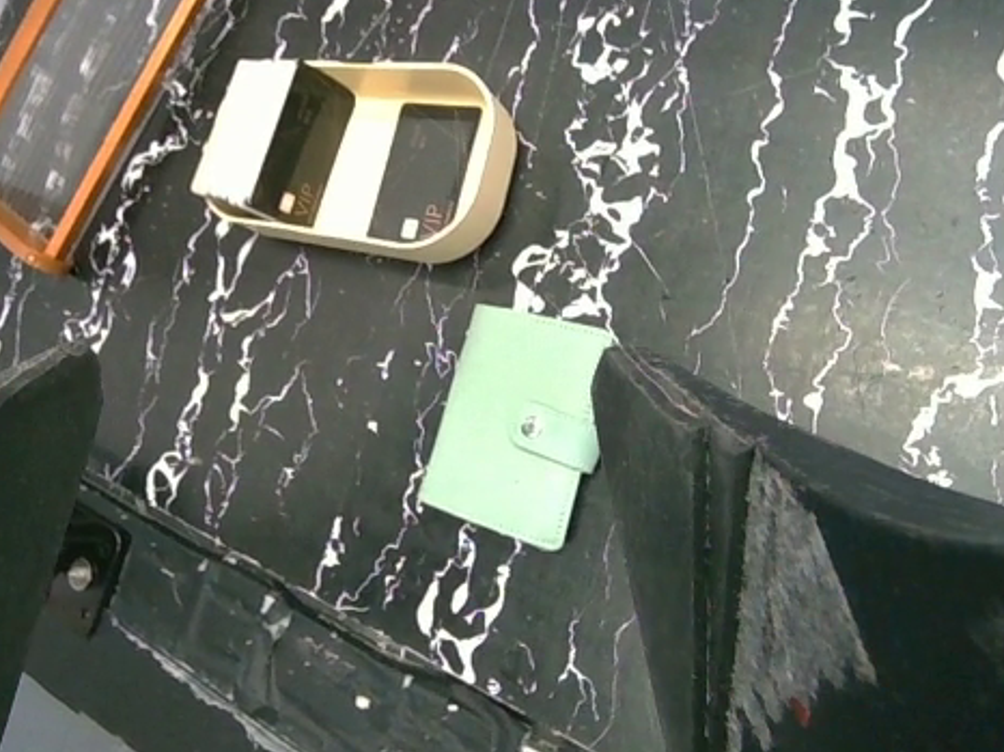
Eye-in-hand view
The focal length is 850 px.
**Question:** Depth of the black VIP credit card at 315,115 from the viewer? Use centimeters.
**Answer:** about 49.7 centimeters

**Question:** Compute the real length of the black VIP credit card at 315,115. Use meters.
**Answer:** about 0.089 meters

